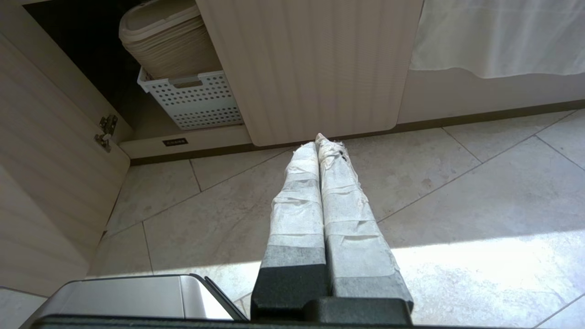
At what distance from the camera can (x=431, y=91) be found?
0.741 meters

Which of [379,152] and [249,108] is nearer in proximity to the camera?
[249,108]

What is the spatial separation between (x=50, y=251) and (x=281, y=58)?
0.664m

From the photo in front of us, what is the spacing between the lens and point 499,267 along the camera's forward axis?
2.075 ft

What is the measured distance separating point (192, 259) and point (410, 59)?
0.716 m

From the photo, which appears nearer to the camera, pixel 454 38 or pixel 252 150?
pixel 454 38

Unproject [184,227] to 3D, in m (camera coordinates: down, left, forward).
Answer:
(0.170, 0.302, 0.810)

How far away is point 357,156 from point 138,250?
2.182ft

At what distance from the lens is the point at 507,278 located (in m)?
0.618

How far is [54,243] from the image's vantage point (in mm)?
651

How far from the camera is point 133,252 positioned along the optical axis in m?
0.788

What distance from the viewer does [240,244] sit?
2.482 ft

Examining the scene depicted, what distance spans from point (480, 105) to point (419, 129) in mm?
165

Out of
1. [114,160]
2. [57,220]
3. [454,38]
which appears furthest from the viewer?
[114,160]

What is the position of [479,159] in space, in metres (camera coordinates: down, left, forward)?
(-0.017, -0.505, 0.789)

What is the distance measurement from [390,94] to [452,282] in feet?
1.488

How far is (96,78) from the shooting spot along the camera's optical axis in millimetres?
984

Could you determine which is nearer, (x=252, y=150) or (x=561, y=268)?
(x=561, y=268)

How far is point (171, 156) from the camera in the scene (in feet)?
3.070

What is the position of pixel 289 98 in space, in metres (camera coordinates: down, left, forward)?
(-0.166, 0.011, 0.726)

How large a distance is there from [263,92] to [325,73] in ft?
0.505

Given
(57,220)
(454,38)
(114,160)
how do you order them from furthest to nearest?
(114,160), (57,220), (454,38)

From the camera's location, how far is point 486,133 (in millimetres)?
832
